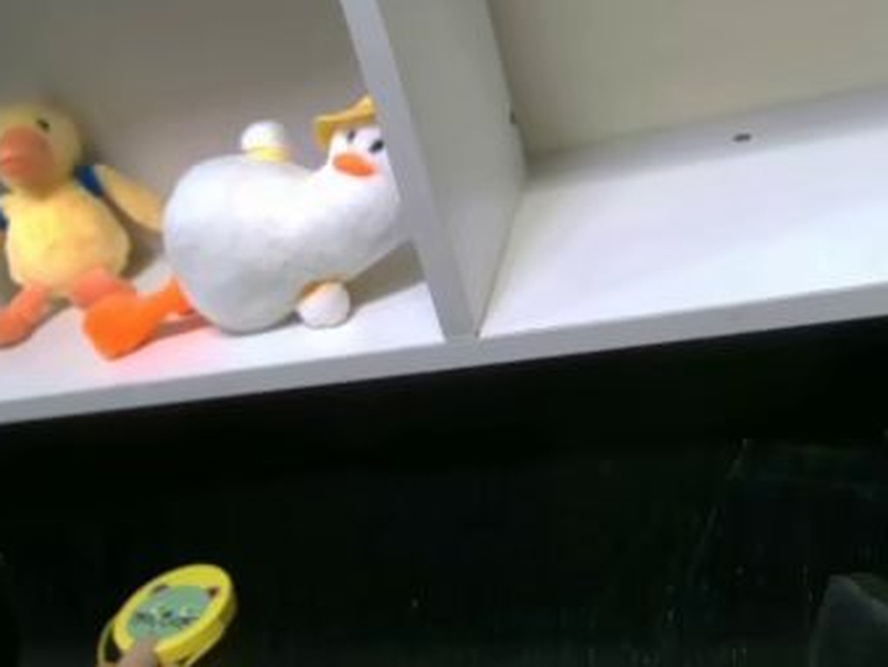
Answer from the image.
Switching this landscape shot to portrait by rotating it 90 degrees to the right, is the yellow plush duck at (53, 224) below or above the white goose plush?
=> above
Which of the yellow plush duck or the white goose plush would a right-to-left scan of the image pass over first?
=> the white goose plush
